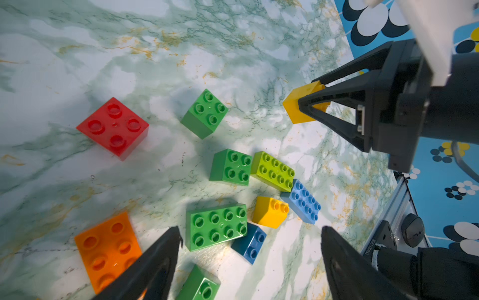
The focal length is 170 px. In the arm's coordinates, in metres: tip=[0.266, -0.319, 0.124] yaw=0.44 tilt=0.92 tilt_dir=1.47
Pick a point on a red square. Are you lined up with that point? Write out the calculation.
Red square: at (113, 127)
Where the gripper would land if lowered straight down: (197, 218)
Offset right in the picture ≈ -0.076 m
Offset up in the picture ≈ 0.067 m
Picture right, in the arm's axes = (cos(yaw), sin(yaw)) = (cos(0.44), sin(0.44)) = (0.905, 0.426)
Picture up, in the arm's axes = (-sin(yaw), cos(yaw)) = (-0.426, 0.905)
Move = offset right × picture right + offset up × picture up = -0.076 × (0.905, 0.426) + 0.067 × (-0.426, 0.905) = (-0.097, 0.028) m
Target = tip + move = (0.266, -0.319) + (-0.097, 0.028) = (0.169, -0.291) m
Distance to move = √((-0.097)² + 0.028²) = 0.101 m
Lined up (within 0.02 m)? 0.101 ≥ 0.02, so no
